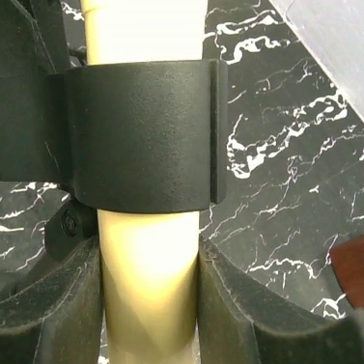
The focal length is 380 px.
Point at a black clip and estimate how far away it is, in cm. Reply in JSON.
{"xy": [140, 138], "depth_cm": 9.9}
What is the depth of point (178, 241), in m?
0.115
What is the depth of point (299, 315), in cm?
7.4
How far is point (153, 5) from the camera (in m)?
0.093
